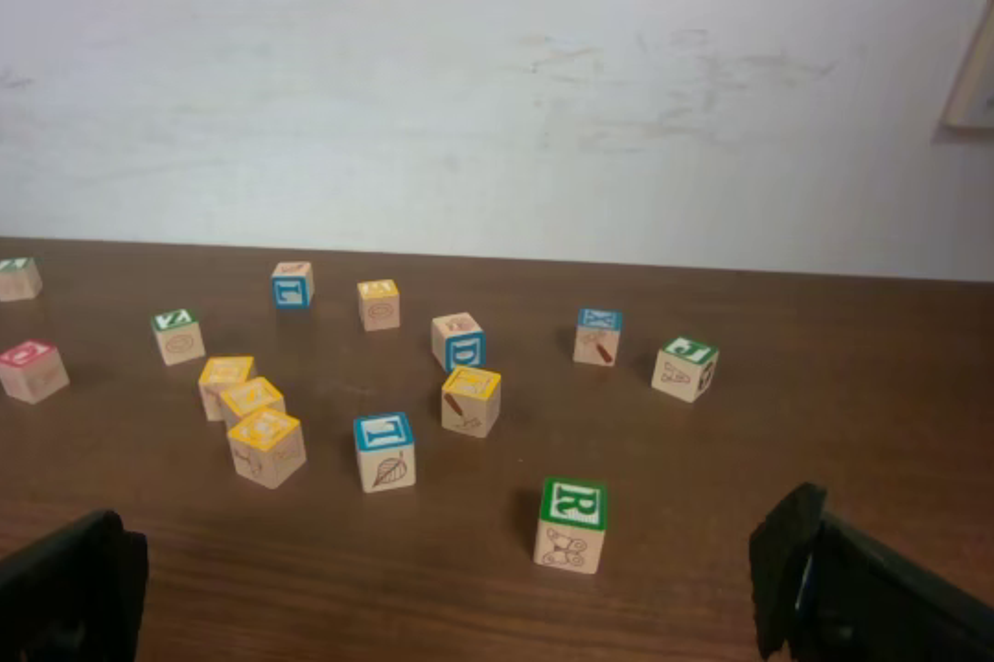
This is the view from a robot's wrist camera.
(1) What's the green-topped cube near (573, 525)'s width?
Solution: The width of the green-topped cube near (573, 525) is 31 millimeters.
